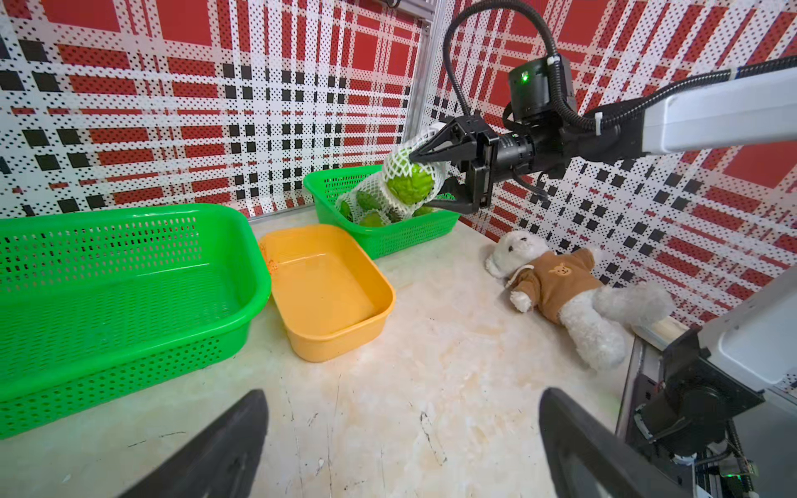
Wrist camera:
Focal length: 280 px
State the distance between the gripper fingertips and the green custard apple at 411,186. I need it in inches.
11.7 inches.

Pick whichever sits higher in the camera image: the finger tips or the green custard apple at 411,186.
The green custard apple at 411,186.

